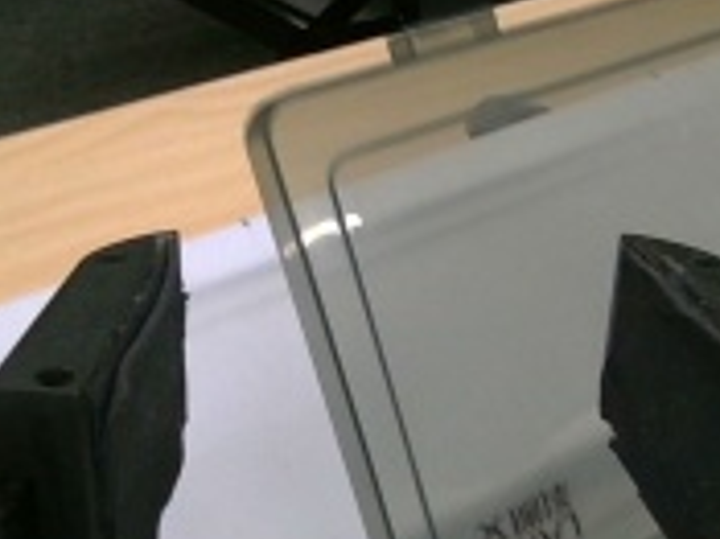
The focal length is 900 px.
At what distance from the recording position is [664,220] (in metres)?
0.200

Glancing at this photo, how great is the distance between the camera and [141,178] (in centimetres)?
35.0

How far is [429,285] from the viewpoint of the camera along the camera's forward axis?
6.67 inches

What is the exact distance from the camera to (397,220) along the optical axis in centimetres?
16.5

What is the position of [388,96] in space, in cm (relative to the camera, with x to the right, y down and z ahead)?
(0.5, -3.1, 16.2)

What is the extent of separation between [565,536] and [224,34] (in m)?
1.412

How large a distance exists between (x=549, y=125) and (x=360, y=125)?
0.145 feet

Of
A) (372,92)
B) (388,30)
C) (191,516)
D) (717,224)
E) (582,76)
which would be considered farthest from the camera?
(388,30)

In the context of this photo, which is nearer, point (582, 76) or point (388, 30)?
point (582, 76)

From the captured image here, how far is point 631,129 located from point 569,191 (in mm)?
22

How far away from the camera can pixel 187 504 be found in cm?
23.9

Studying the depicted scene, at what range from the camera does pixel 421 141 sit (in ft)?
0.545

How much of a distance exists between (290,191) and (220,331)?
0.437 ft

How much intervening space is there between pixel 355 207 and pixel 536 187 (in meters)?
0.042

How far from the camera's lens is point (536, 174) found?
18.1 centimetres

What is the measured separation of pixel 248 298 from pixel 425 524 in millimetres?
133

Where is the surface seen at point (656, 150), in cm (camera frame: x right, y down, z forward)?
(6.4, -2.6, 19.7)

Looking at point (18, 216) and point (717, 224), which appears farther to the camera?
point (18, 216)

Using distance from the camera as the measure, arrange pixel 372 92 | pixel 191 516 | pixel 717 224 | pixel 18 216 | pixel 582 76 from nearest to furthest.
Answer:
pixel 372 92, pixel 582 76, pixel 717 224, pixel 191 516, pixel 18 216

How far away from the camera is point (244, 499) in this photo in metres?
0.242

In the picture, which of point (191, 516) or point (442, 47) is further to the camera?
point (191, 516)

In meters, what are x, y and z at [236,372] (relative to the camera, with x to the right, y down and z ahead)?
(-0.038, 0.031, 0.269)

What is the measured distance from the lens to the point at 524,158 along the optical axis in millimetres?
179
